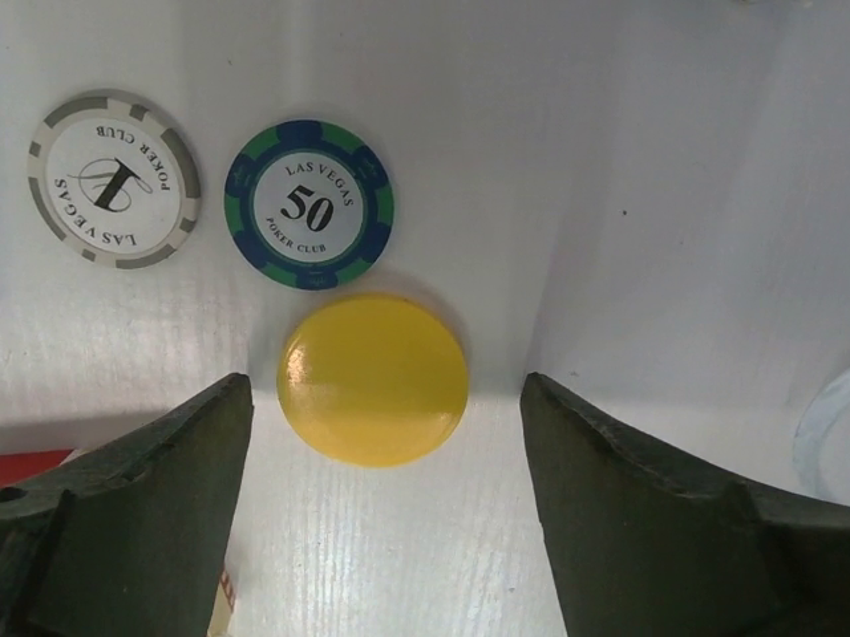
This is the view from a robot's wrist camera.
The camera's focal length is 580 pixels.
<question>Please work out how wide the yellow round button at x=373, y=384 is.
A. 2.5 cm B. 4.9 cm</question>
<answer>B.</answer>
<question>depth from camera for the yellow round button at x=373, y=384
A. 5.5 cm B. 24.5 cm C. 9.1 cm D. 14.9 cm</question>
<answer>D.</answer>
